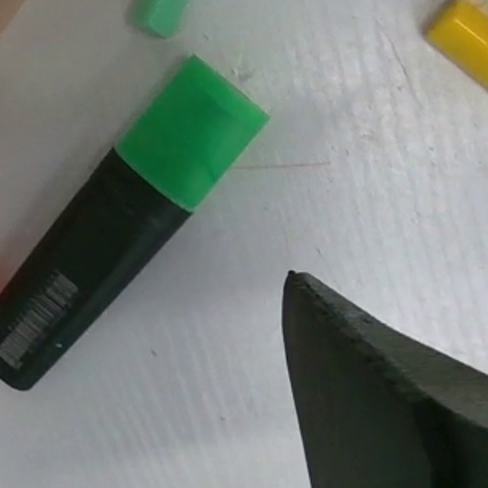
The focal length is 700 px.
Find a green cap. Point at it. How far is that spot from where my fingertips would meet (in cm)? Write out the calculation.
Where the fingertips would meet: pixel (135, 290), depth ≈ 14.9 cm
Green cap: pixel (191, 133), depth ≈ 17.6 cm
Forward = object depth - fingertip depth = 17.6 - 14.9 = 2.7 cm
Right of the fingertips ≈ 1.4 cm
Down from the fingertips ≈ -3.6 cm
Distance = sqrt(forward^2 + right^2 + down^2) = sqrt(2.7^2 + 1.4^2 + (-3.6)^2) = 4.7 cm
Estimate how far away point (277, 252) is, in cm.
19.4
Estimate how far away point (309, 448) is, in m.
0.128
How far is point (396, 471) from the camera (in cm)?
8.5
